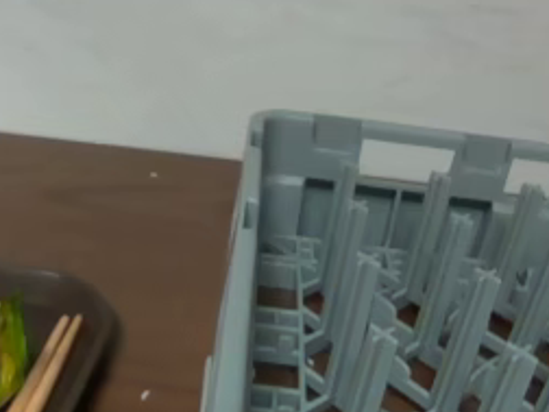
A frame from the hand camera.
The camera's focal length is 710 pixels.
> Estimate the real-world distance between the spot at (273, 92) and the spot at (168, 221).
15.5 centimeters
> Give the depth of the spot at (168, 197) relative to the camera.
53.9 centimeters
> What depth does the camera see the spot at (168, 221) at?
50.7 centimeters
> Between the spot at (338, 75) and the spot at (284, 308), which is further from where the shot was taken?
the spot at (338, 75)
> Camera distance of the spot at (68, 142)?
60.6 centimeters
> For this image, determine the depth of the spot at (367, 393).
27.5 centimeters
